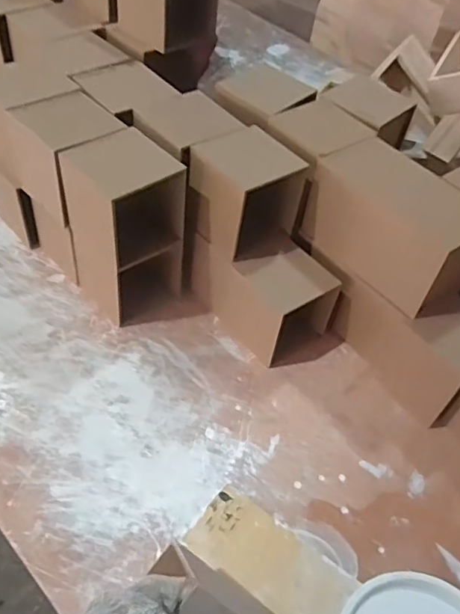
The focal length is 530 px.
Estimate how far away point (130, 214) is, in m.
0.66
